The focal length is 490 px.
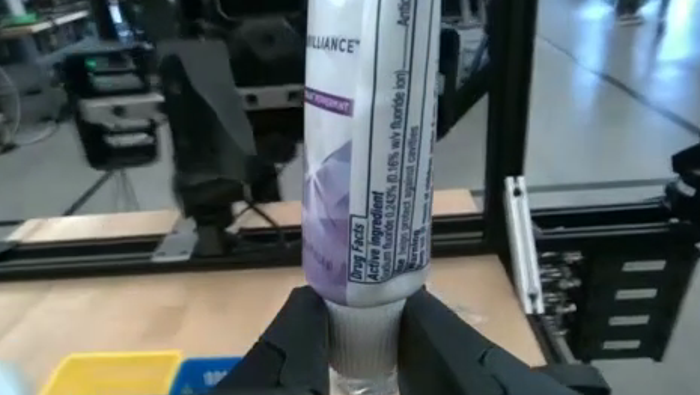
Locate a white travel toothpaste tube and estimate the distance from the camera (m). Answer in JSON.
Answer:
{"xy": [362, 136], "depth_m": 0.078}

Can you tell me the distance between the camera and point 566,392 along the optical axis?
0.062 metres

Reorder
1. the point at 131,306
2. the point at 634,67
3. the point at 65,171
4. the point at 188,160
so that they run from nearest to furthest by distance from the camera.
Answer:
1. the point at 188,160
2. the point at 131,306
3. the point at 65,171
4. the point at 634,67

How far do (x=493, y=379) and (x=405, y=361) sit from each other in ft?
0.091

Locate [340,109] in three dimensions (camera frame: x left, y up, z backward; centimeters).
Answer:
(0.2, 1.4, -7.9)

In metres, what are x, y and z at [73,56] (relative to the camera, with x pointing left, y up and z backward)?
(0.117, 0.059, -0.199)

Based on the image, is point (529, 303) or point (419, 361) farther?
point (529, 303)

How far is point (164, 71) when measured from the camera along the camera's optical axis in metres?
0.200

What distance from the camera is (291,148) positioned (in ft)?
0.833

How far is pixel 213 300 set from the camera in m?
0.573

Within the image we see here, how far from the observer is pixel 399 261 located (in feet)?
0.277

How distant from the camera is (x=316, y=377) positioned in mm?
64

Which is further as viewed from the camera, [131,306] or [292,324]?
[131,306]

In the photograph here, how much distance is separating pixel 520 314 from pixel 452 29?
36.7 cm

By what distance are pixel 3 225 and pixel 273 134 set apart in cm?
306.8

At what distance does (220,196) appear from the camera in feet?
1.993

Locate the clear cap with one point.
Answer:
[362, 344]

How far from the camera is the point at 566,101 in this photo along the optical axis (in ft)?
11.215
